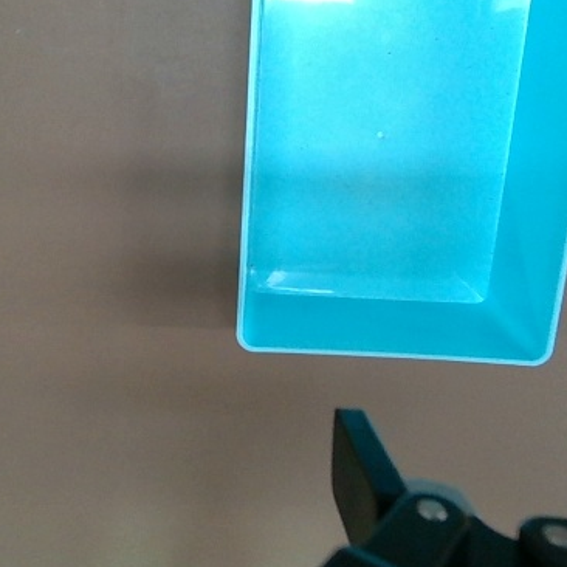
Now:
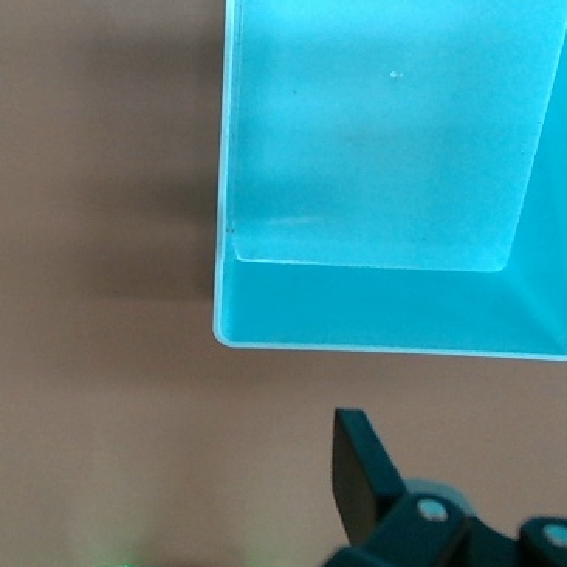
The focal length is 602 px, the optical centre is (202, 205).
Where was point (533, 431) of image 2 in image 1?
[525, 458]
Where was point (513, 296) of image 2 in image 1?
[491, 320]
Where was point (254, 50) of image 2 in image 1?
[270, 115]
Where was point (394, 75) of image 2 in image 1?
[381, 135]
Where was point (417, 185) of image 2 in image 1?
[405, 226]
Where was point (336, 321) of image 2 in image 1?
[340, 334]
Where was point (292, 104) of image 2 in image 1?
[300, 158]
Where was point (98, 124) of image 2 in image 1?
[142, 174]
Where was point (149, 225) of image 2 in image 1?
[181, 260]
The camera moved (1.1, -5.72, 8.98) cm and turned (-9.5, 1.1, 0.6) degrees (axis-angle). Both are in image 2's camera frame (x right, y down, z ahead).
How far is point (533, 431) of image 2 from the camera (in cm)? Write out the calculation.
In image 1: (525, 458)
Lens distortion: small
Without the rotation = (525, 458) rotated by (9.5, -1.1, -0.6) degrees = (496, 342)
Disparity in y = 342 - 431 = -89 px
Pixels from centre = 342 - 205 = 137 px
Depth = (focal length * move down - pixels from centre * move ahead) / disparity = (602 * (-5.72) - 137 * 8.98) / (-89) = (-3443.44 - 1230.26) / (-89) = -4673.7 / (-89) = 52.5 cm
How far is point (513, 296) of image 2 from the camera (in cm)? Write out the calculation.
In image 1: (491, 320)
Lens distortion: small
Without the rotation = (491, 320) rotated by (9.5, -1.1, -0.6) degrees = (473, 215)
Disparity in y = 215 - 296 = -81 px
Pixels from centre = 215 - 205 = 10 px
Depth = (focal length * move down - pixels from centre * move ahead) / disparity = (602 * (-5.72) - 10 * 8.98) / (-81) = (-3443.44 - 89.8) / (-81) = -3533.24 / (-81) = 43.6 cm
